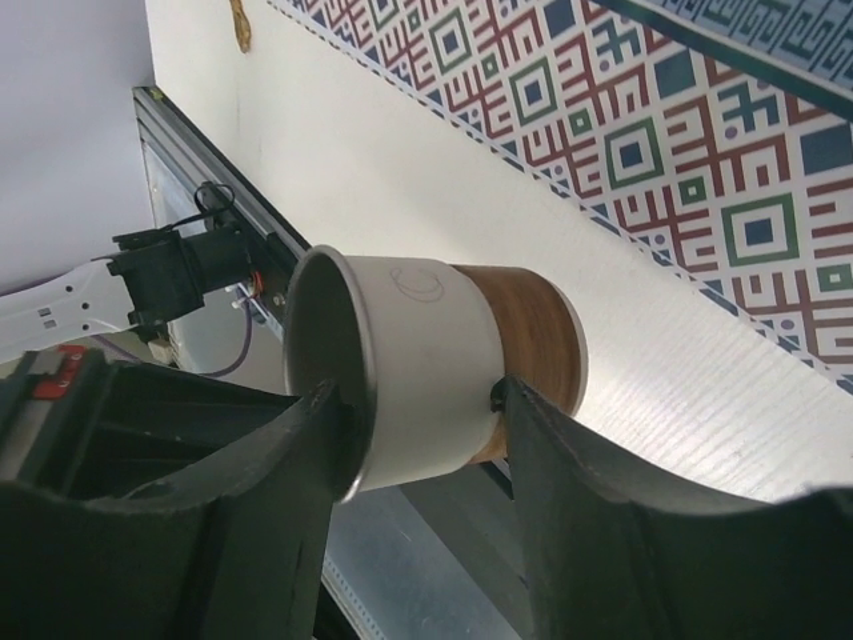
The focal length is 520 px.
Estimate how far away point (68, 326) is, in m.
0.435
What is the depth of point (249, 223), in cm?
54.6
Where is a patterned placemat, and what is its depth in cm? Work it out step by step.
Pixel: (707, 166)
Opposite edges: (560, 197), (667, 37)
Span in pixels = √((667 − 560)² + (197 − 37)²) = 192 px
Real span ≈ 8.3 cm
Depth = focal length × real span ÷ span in pixels = 520 × 8.3 ÷ 192 = 22.5 cm
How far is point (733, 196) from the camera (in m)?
0.208
